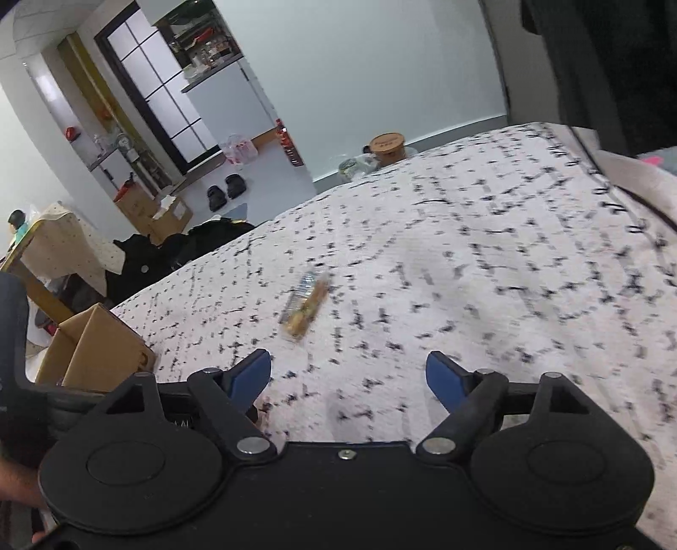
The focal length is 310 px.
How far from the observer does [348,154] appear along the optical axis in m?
1.29

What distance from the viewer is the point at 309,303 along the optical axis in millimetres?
245

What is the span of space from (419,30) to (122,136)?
2.77 m

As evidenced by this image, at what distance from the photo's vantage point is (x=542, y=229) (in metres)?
0.20

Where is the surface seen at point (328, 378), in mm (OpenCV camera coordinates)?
(-12, 67, 208)

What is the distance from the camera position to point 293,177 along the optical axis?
1605 mm

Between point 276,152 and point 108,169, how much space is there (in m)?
1.58

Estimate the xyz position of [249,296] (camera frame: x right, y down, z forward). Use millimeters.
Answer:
(-100, 18, 314)

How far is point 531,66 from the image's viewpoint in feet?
2.50

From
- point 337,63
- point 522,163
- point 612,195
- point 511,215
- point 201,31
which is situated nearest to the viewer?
point 612,195

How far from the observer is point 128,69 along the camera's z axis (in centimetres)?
197.6

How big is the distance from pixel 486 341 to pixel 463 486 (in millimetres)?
133

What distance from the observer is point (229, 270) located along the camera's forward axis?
0.35 metres

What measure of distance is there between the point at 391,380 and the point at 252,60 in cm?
126.0

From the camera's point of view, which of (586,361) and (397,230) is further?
(397,230)

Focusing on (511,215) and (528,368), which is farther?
(511,215)

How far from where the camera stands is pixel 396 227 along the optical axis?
0.834 ft

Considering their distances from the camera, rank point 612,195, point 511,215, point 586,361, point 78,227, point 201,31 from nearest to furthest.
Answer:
point 586,361 < point 612,195 < point 511,215 < point 78,227 < point 201,31

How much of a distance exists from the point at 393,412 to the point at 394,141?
110.2cm

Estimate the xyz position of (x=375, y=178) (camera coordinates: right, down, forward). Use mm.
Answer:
(31, -114, 342)

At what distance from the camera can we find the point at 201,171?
2653 millimetres

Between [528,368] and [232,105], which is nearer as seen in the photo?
[528,368]

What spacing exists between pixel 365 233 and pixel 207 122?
2.46 metres
